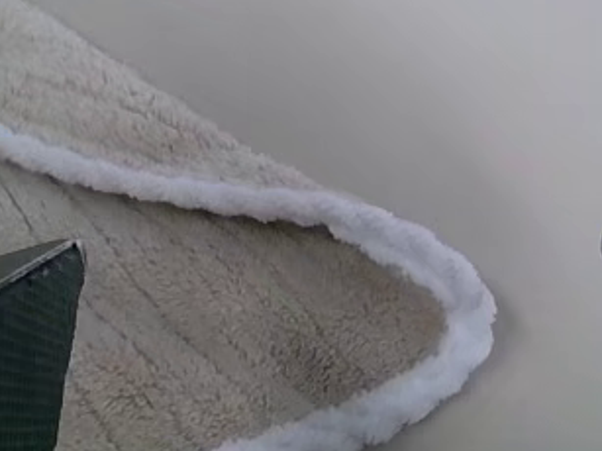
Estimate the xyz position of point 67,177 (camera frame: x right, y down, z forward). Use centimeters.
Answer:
(-5.5, -1.1, 18.3)

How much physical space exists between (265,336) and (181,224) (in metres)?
0.034

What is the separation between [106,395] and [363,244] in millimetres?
63

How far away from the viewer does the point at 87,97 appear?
0.649 ft

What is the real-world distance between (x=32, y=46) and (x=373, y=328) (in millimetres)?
123

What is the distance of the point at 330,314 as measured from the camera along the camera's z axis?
16.7cm

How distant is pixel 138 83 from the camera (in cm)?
20.4

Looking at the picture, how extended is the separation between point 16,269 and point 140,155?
0.354ft

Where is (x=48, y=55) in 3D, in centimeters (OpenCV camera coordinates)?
(-6.9, -4.6, 20.8)

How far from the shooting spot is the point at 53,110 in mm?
195

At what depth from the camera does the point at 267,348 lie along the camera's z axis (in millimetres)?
164

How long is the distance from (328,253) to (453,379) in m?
0.038

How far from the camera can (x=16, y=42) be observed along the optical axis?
0.698 feet

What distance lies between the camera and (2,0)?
0.740 ft

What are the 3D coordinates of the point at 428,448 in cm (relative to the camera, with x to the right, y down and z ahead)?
(2.5, 4.3, 15.4)

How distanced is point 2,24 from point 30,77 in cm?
2.7

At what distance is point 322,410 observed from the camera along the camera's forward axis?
156 millimetres

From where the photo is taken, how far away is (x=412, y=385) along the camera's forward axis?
0.524ft
